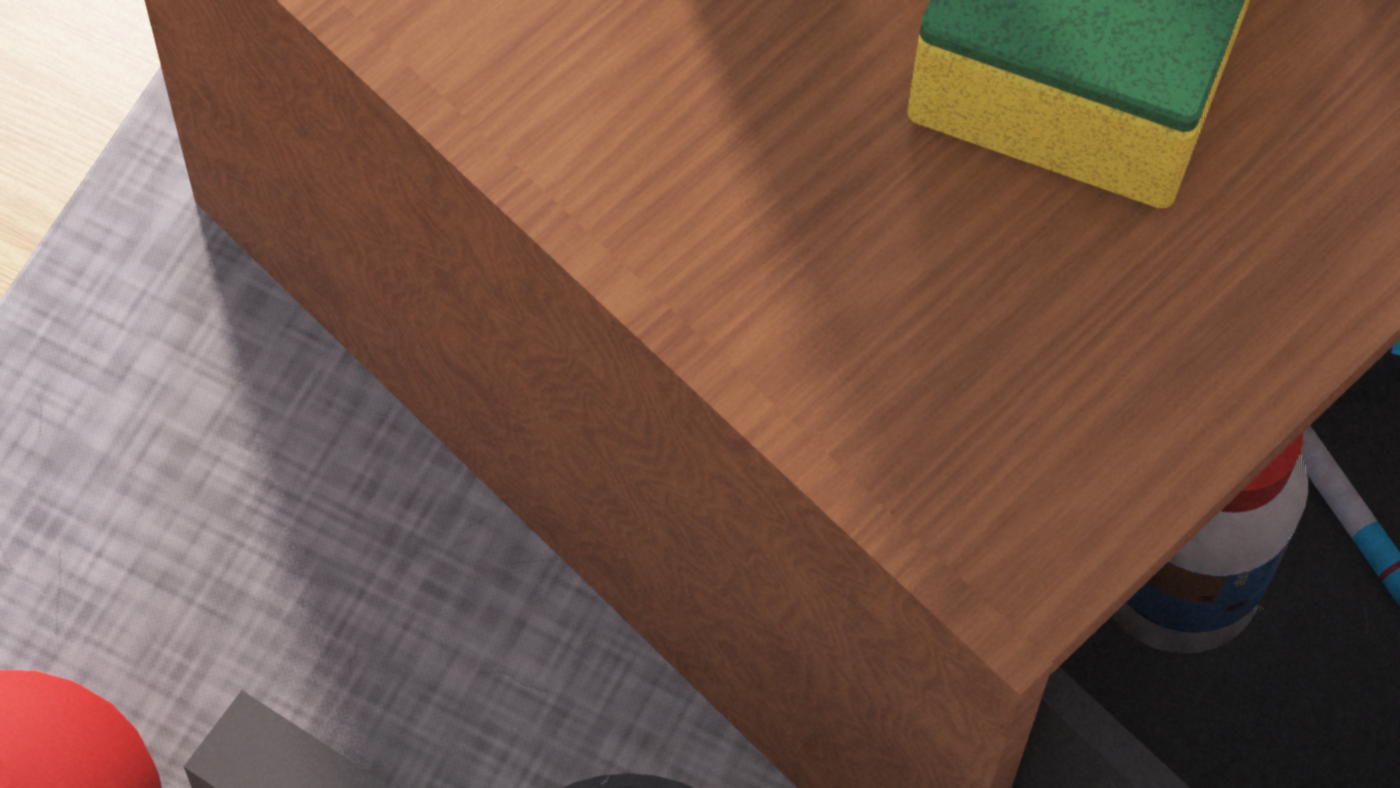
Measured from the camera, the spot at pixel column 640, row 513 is 775 mm away.
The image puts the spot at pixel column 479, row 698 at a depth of 839 mm.
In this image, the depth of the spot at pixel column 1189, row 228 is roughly 705 mm.
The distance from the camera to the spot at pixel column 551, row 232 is 701 mm.
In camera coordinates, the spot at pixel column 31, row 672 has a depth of 788 mm.
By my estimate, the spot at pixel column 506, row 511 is 861 mm from the camera.
